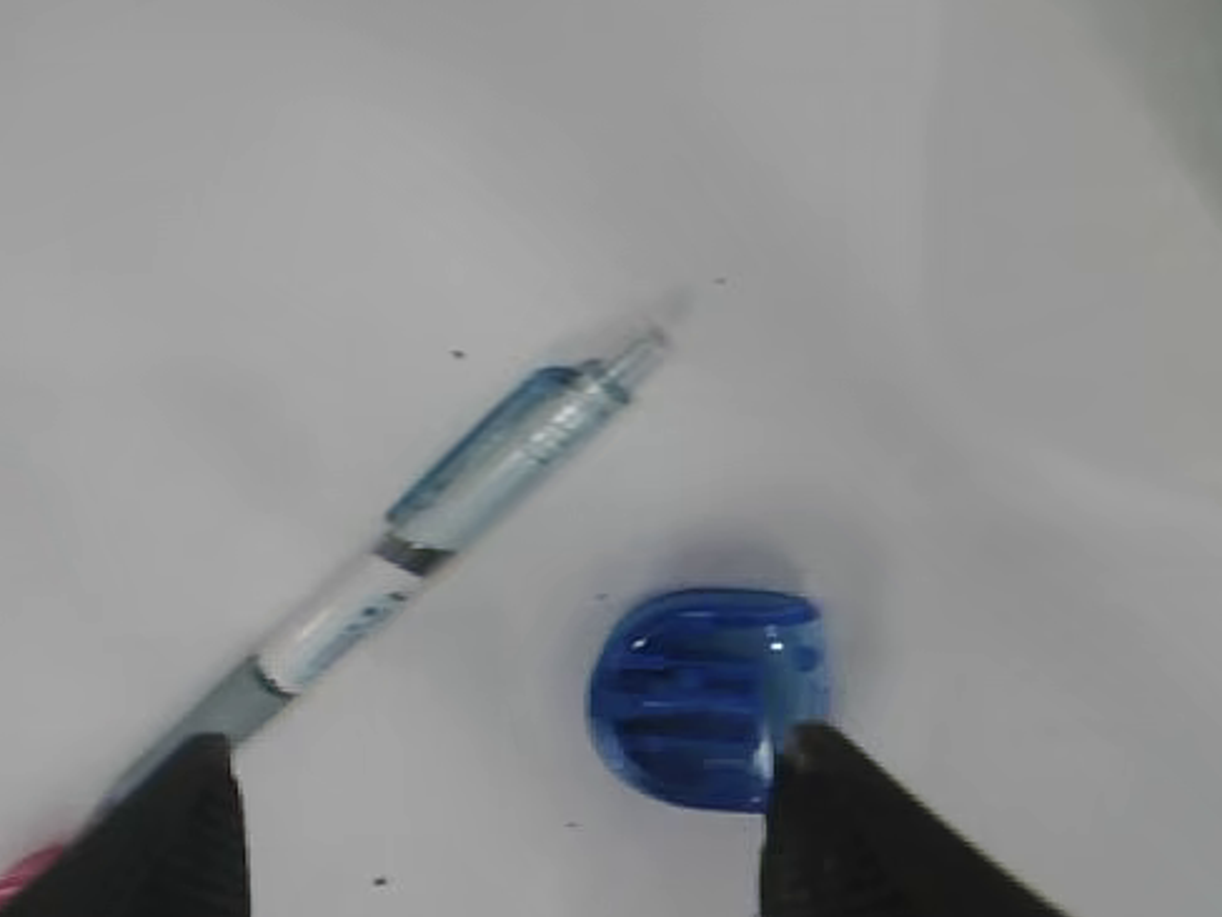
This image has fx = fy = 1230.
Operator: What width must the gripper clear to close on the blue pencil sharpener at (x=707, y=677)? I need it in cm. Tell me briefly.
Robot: Roughly 4.2 cm.
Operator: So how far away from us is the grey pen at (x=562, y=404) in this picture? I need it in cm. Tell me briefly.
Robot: Approximately 22.1 cm.
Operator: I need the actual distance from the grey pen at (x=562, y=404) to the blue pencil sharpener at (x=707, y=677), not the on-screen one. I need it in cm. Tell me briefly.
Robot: Looks like 5.5 cm.
